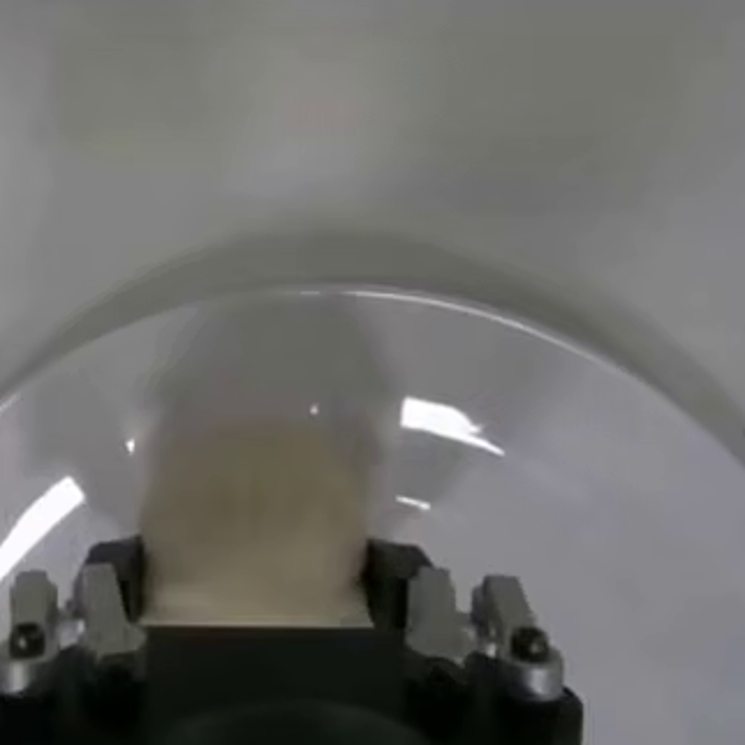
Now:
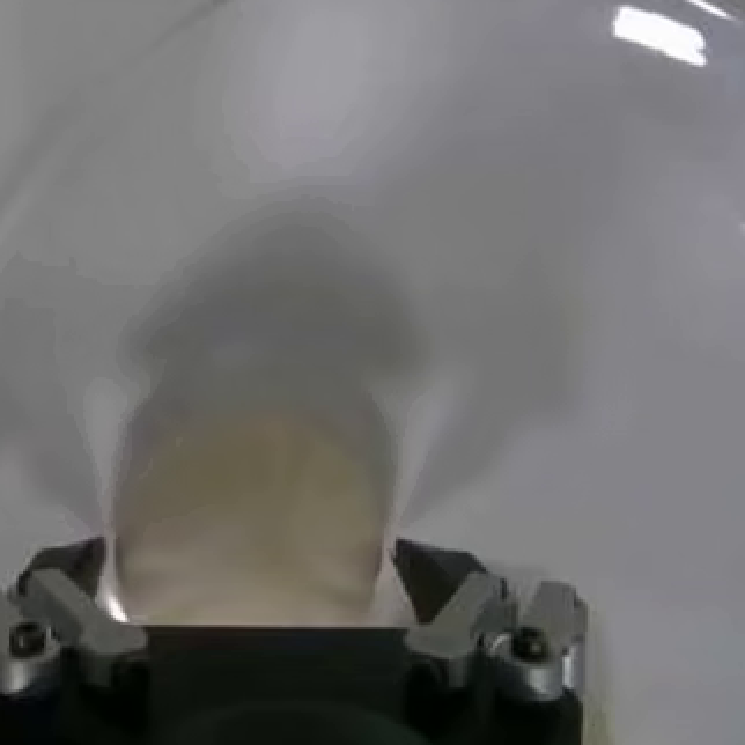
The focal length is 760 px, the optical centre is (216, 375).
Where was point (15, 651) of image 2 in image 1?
on the gripper
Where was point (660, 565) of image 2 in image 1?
out of view
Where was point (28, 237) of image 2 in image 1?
out of view
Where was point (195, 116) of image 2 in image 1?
[44, 452]
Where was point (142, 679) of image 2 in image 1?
on the gripper
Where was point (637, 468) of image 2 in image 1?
out of view
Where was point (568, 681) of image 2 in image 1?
on the gripper
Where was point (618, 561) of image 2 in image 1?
out of view
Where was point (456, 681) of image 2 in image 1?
on the gripper
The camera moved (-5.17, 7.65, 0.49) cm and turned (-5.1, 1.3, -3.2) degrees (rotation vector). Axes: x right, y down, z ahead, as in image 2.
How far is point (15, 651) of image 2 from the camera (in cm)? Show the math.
Match in image 1: it moves with the camera, so can't triangulate
Depth by eye ~ 14.4 cm
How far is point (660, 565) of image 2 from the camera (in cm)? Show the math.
Match in image 1: out of view, so can't triangulate
Depth by eye ~ 24.3 cm
